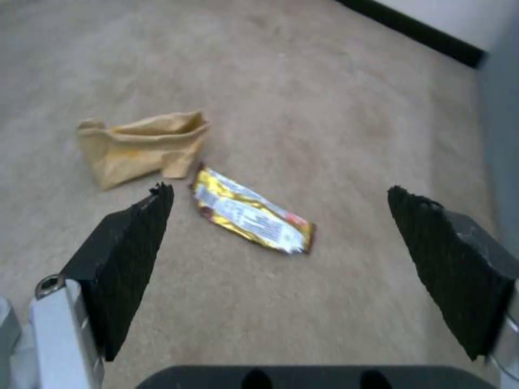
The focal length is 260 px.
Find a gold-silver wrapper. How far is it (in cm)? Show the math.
Pixel: (253, 213)
Endpoints: (192, 185), (310, 248)
Apparent span = √((310 − 192)² + (248 − 185)²) = 134 px
Actual span ≈ 20.0 cm
Depth = focal length × actual span ÷ apparent span = 260 × 20.0 ÷ 134 = 38.8 cm
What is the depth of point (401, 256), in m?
0.432
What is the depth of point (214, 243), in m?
0.381
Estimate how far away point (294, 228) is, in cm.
40.8
